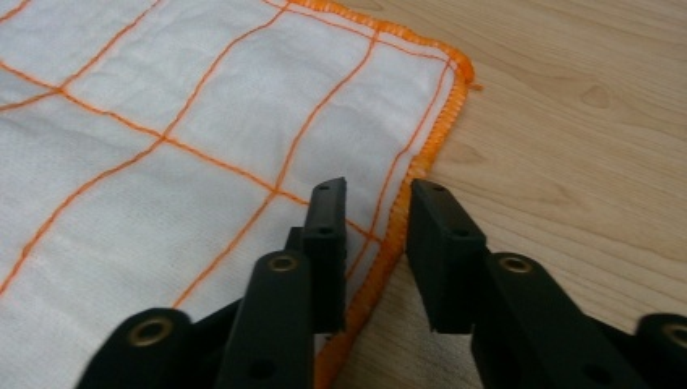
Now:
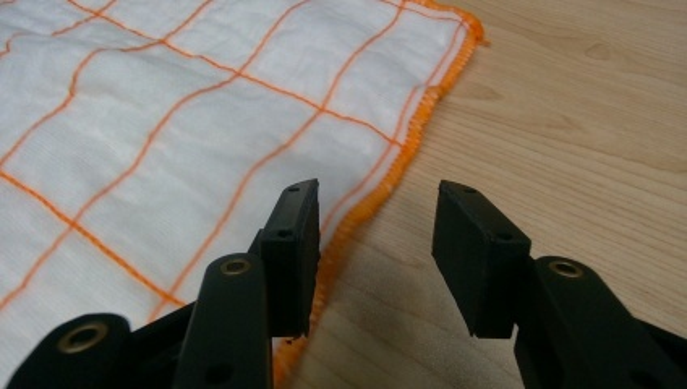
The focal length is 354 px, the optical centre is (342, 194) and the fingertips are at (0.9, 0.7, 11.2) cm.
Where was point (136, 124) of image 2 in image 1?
[3, 232]
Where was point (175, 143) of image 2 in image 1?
[64, 259]
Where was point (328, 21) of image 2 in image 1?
[281, 62]
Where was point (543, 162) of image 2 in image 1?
[538, 255]
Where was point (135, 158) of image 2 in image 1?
out of view
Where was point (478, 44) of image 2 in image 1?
[469, 92]
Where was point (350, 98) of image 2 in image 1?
[312, 173]
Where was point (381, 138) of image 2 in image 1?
[354, 232]
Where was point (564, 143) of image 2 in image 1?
[560, 225]
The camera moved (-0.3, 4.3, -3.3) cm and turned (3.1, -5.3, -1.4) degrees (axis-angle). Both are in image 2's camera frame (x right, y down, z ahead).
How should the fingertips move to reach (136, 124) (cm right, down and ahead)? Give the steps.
Same point in image 1: (3, 232)
Lens distortion: small
Corrected for the turn = (3, 232) rotated by (-3.1, 5.3, 1.4) degrees = (58, 240)
Disparity in y = 240 - 124 = 116 px
Pixels from centre = 240 - 194 = 46 px
Depth = (focal length * move down - pixels from centre * move ahead) / disparity = (354 * 4.3 - 46 * (-3.3)) / 116 = (1522.2 - (-151.8)) / 116 = 1674 / 116 = 14.4 cm
Right of the camera = (x - centre x) * depth / focal length = (136 - 342) * 14.4 / 354 = -8.4 cm
Down from the camera = (y - centre y) * depth / focal length = (124 - 194) * 14.4 / 354 = -2.8 cm
From the fingertips = (right, down, depth) - fingertips = (-8.4, -2.8, 14.4) - (0.9, 0.7, 11.2) = (-9.3, -3.5, 3.2) cm
Would closing now pinch that exact spot? no
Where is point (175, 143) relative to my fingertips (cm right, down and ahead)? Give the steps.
Same point in image 1: (64, 259)
Lens distortion: small
Corrected for the turn = (64, 259) rotated by (-3.1, 5.3, 1.4) degrees = (109, 268)
Disparity in y = 268 - 143 = 125 px
Pixels from centre = 268 - 194 = 74 px
Depth = (focal length * move down - pixels from centre * move ahead) / disparity = (354 * 4.3 - 74 * (-3.3)) / 125 = (1522.2 - (-244.2)) / 125 = 1766.4 / 125 = 14.1 cm
Right of the camera = (x - centre x) * depth / focal length = (175 - 342) * 14.1 / 354 = -6.7 cm
Down from the camera = (y - centre y) * depth / focal length = (143 - 194) * 14.1 / 354 = -2.0 cm
From the fingertips = (right, down, depth) - fingertips = (-6.7, -2.0, 14.1) - (0.9, 0.7, 11.2) = (-7.6, -2.7, 2.9) cm
Would closing now pinch that exact spot? no
